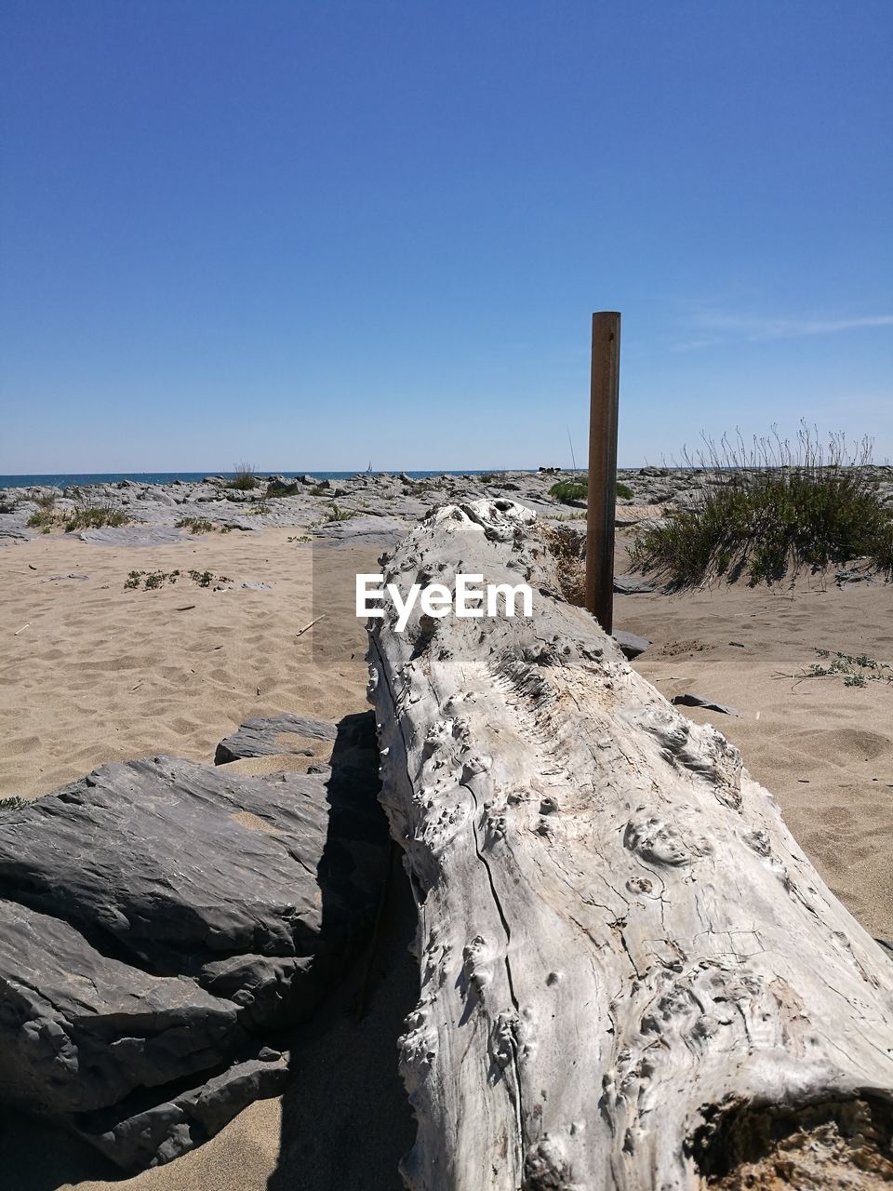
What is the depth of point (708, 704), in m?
4.398
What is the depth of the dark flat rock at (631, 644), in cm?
601.6
